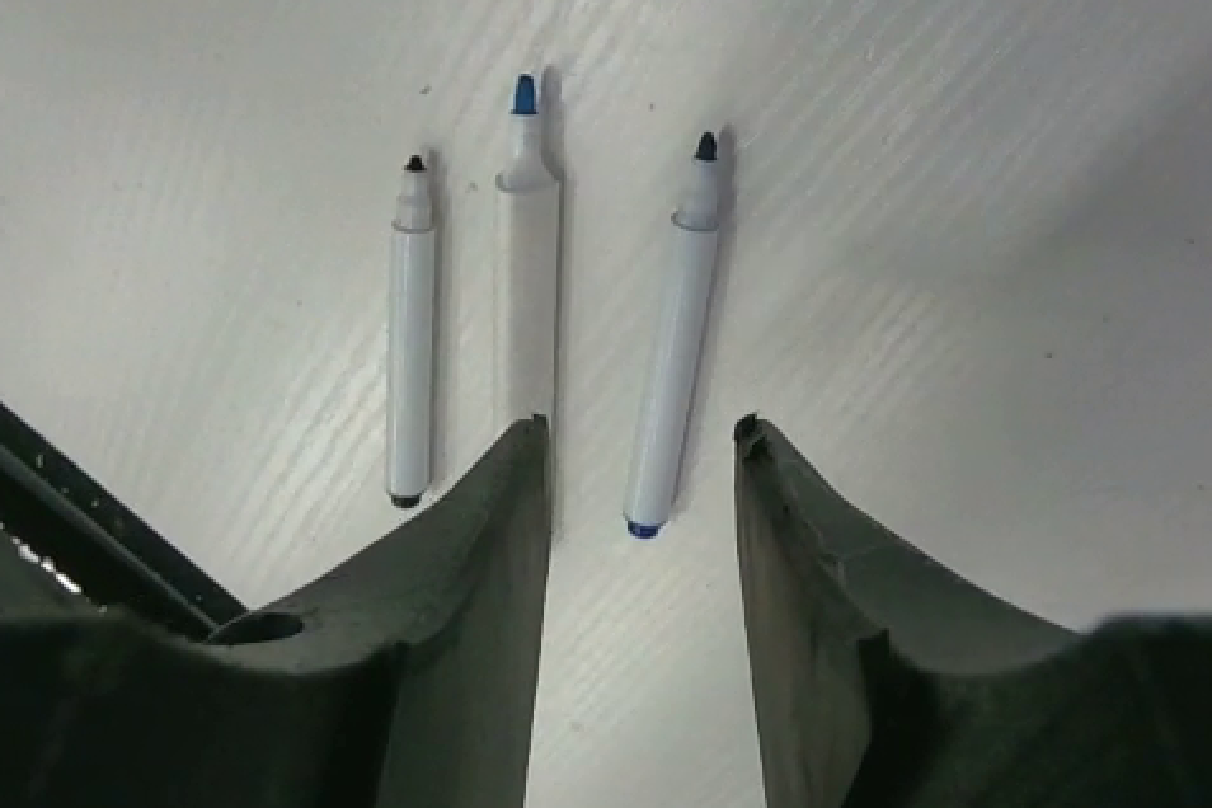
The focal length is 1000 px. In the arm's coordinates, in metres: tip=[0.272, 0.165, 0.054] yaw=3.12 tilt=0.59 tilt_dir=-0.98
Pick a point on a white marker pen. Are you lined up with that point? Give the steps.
White marker pen: at (664, 420)
Going straight down, the gripper lands at: (730, 319)
Error right in the image ≈ -0.014 m
Error up in the image ≈ -0.023 m
Image right, in the arm's axes = (cos(yaw), sin(yaw)) = (cos(3.12), sin(3.12)) = (-1.000, 0.022)
Image up, in the arm's axes = (-sin(yaw), cos(yaw)) = (-0.022, -1.000)
Move = error right × image right + error up × image up = -0.014 × (-1.000, 0.022) + (-0.023) × (-0.022, -1.000) = (0.015, 0.023) m
Goal = tip + move = (0.272, 0.165) + (0.015, 0.023) = (0.287, 0.188) m
Distance to move = √(0.015² + 0.023²) = 0.027 m
Lined up (within 0.02 m)? 0.027 ≥ 0.02, so no
